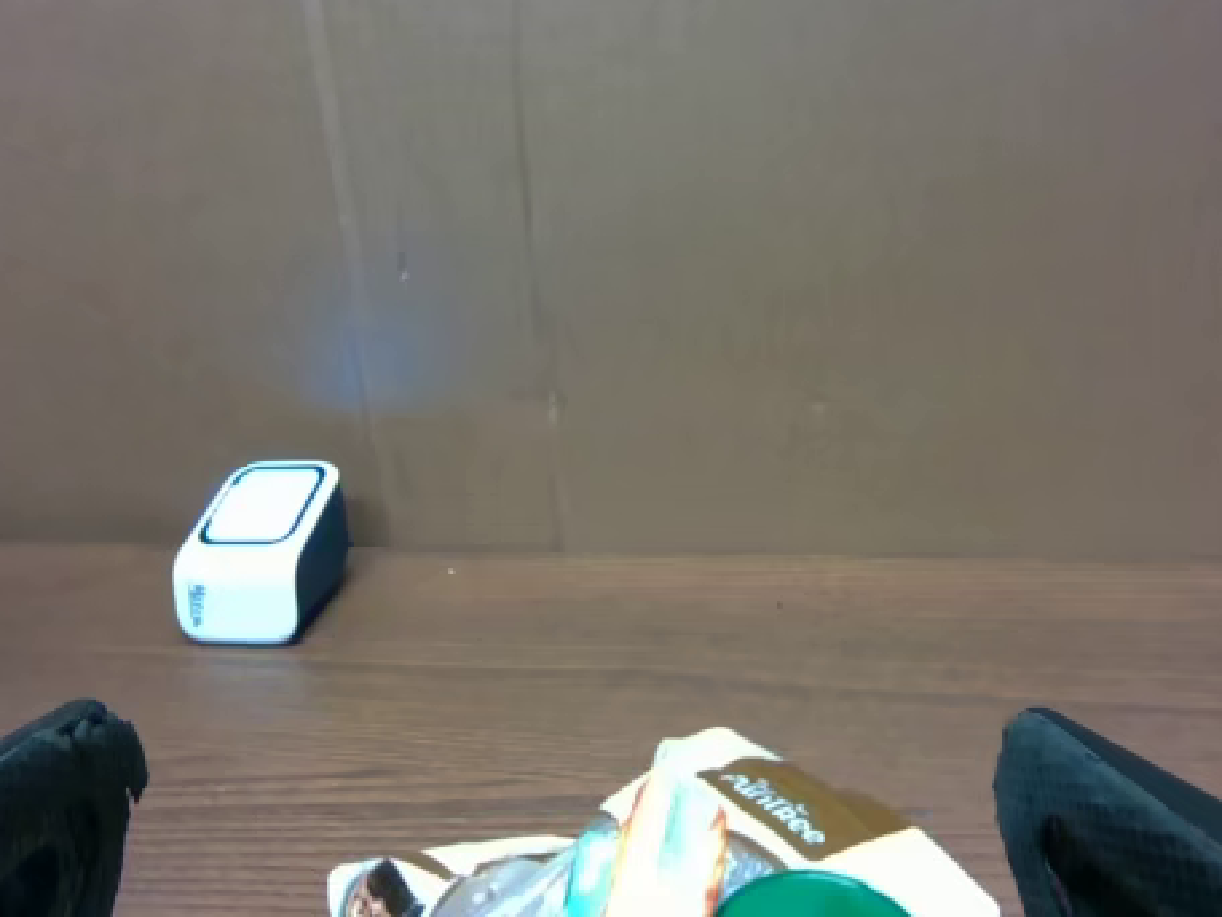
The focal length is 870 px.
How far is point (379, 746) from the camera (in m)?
0.47
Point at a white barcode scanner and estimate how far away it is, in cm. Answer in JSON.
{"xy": [258, 567], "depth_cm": 56.9}
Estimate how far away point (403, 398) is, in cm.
67.5
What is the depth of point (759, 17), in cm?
52.8
